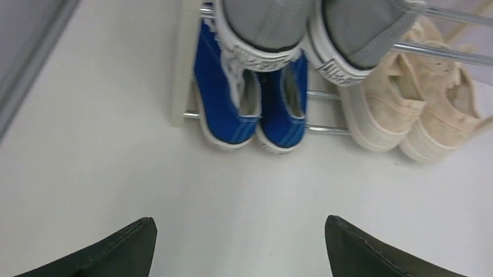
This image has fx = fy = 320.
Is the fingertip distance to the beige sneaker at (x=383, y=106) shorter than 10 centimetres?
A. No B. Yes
A.
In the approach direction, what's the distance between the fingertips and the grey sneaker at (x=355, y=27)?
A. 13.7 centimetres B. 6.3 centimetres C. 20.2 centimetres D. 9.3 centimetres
A.
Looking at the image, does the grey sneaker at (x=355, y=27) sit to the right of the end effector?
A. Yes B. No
A.
